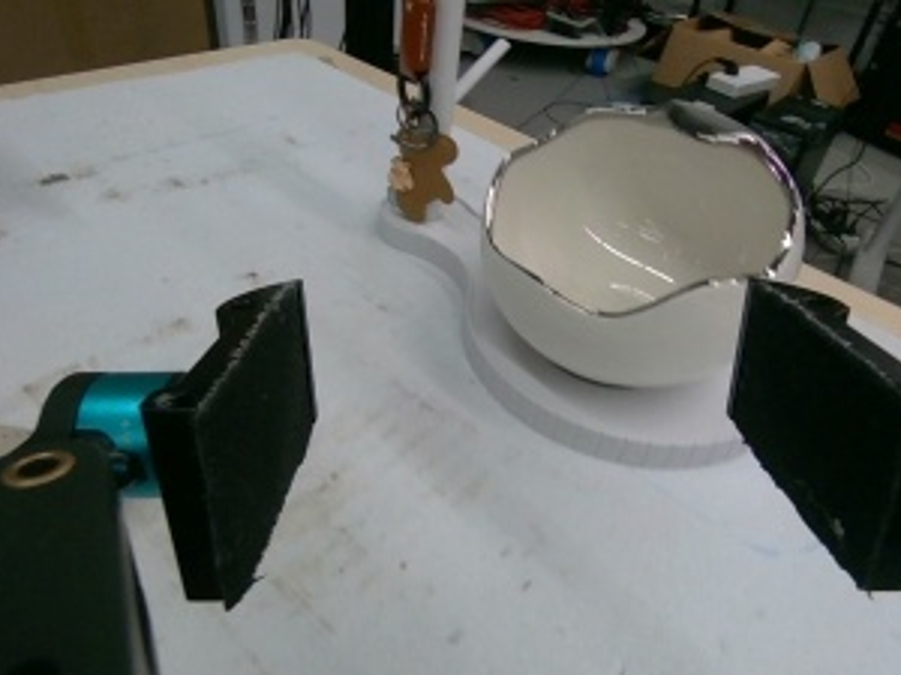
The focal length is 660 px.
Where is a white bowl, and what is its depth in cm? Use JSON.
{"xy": [647, 208], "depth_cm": 32.3}
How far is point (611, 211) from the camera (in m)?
0.330
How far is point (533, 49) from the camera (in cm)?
307.6
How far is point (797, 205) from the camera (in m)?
0.251
